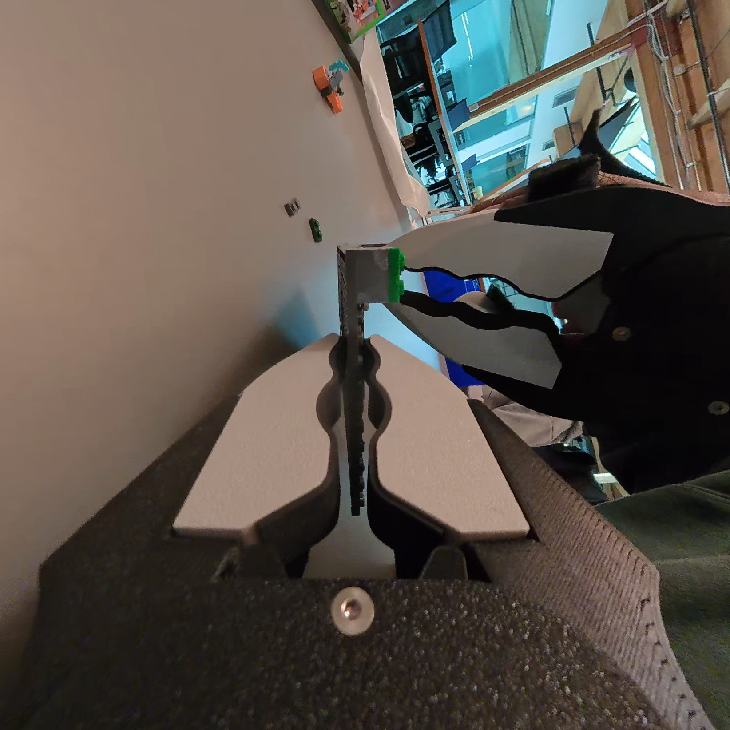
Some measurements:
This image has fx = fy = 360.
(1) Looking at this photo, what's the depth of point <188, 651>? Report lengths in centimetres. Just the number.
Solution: 4.4
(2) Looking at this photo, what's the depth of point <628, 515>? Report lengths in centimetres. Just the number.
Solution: 27.1
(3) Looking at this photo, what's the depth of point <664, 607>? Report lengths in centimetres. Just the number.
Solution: 20.4
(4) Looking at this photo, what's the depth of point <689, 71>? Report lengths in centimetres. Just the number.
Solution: 408.2
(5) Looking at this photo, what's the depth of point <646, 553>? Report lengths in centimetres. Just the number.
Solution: 24.0
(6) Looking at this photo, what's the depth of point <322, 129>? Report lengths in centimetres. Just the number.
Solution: 34.0
